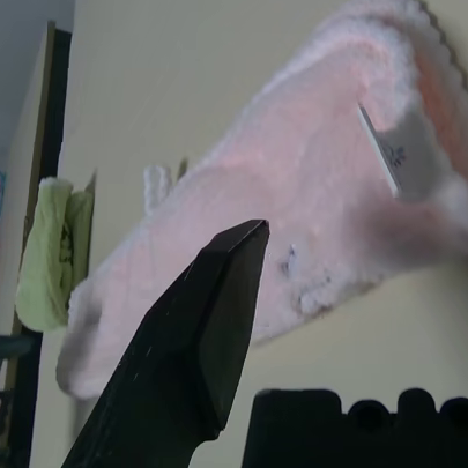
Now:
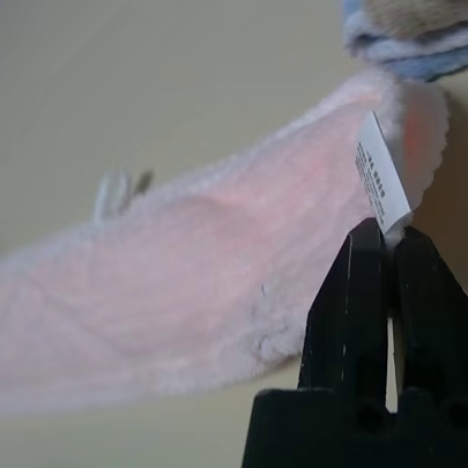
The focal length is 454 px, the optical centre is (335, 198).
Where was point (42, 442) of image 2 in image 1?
hidden
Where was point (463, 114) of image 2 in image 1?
[445, 21]
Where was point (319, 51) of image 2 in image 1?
[297, 4]
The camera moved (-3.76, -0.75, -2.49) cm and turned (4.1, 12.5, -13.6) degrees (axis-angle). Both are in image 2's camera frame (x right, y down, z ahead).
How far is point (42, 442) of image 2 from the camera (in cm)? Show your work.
Match in image 1: hidden, so can't triangulate
Depth ~ 26.8 cm
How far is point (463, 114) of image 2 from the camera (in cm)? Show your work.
Match in image 1: (445, 21)
Lens distortion: small
Corrected for the turn = (445, 21) rotated by (-4.1, -12.5, 13.6) degrees = (376, 80)
Shift in x = 376 - 463 = -87 px
Pixels from centre = 376 - 335 = 41 px
Depth = (focal length * move right - pixels from centre * move ahead) / shift = (454 * (-3.76) - 41 * (-2.49)) / (-87) = (-1707.04 - (-102.09)) / (-87) = -1604.95 / (-87) = 18.4 cm
